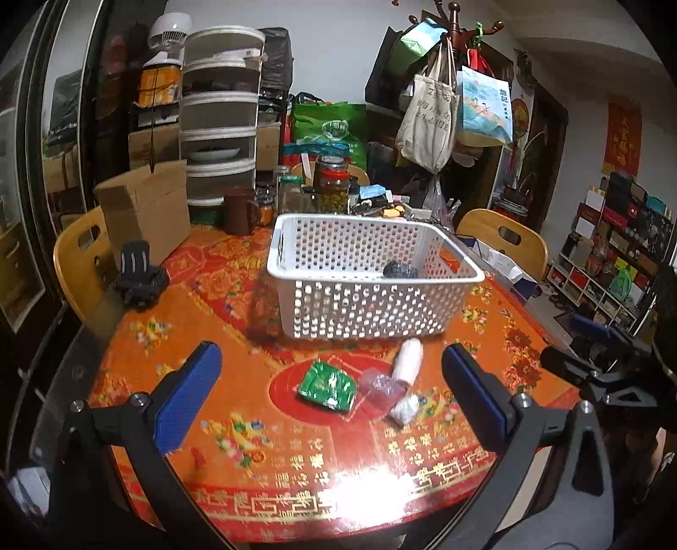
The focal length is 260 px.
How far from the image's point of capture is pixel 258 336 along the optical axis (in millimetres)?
373

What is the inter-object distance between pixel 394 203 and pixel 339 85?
93.5cm

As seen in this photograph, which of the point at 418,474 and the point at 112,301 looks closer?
the point at 418,474

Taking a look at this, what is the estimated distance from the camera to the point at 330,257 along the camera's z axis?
1.677ft

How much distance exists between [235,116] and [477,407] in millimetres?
752

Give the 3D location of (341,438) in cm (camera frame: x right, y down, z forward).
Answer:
(1.1, 19.2, 25.0)

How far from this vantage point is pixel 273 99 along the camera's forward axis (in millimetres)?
959

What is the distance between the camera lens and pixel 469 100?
75.6 cm

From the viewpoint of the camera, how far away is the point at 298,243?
1.599 ft

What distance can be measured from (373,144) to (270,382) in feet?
4.279

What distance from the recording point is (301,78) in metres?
1.205

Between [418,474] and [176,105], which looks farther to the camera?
[176,105]

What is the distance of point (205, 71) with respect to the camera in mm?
482

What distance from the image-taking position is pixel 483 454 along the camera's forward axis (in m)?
0.220

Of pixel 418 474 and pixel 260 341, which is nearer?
pixel 418 474

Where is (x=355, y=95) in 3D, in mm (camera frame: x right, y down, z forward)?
(146, -1051, 1328)

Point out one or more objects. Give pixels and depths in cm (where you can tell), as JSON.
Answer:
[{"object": "pale pink roll", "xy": [407, 356], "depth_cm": 32.8}, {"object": "green packet", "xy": [326, 385], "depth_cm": 29.7}, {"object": "clear pouch", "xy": [382, 387]}, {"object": "white perforated basket", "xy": [359, 313], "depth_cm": 33.6}]

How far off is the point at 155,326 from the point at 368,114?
1.457m
